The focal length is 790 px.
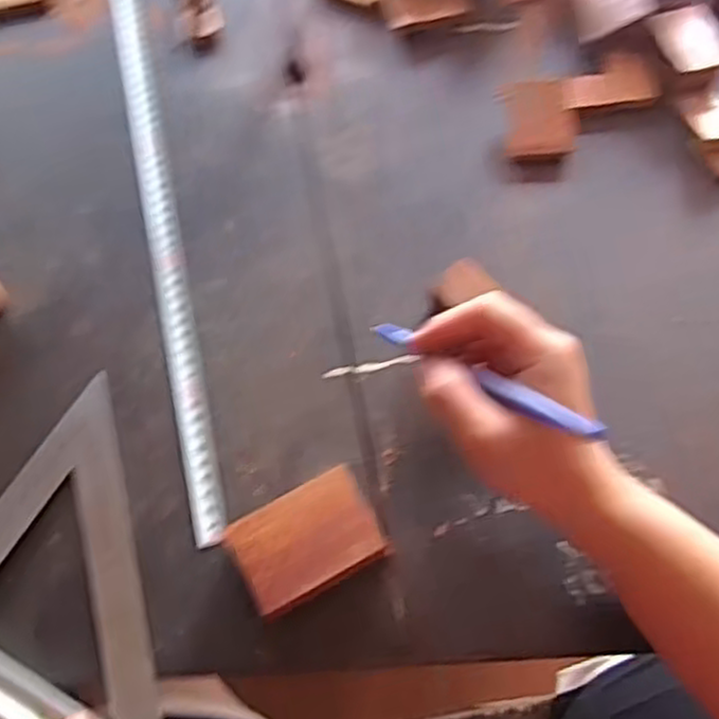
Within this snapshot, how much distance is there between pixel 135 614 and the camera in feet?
1.477

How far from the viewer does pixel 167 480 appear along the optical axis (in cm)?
48.2

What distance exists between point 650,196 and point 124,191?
14.67 inches

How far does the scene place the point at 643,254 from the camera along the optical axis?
1.814 ft

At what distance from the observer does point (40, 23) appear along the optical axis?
0.652 metres

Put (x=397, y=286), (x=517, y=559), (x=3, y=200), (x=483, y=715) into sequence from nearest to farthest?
(x=517, y=559)
(x=397, y=286)
(x=3, y=200)
(x=483, y=715)

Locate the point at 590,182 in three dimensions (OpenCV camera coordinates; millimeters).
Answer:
(161, -122, 563)

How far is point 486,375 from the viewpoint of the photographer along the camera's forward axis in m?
0.390

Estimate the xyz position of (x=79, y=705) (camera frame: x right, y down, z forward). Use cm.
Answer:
(-15.4, 19.1, 42.4)

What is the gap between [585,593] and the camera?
17.45 inches

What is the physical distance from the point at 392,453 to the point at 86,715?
22.5 cm

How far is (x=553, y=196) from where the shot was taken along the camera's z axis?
563 mm

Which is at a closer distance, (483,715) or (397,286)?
(397,286)

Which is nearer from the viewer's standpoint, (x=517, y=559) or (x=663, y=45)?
(x=517, y=559)

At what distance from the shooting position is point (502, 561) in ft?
1.495

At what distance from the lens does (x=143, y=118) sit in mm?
603

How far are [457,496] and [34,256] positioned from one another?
1.112ft

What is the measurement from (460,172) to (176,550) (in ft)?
1.040

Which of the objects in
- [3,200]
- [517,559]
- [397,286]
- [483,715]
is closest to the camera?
[517,559]

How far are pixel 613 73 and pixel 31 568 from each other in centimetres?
50.9

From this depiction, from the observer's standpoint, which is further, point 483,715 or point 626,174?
point 483,715

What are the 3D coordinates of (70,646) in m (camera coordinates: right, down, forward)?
(-0.167, 0.166, 0.447)

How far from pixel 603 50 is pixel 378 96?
0.549 feet
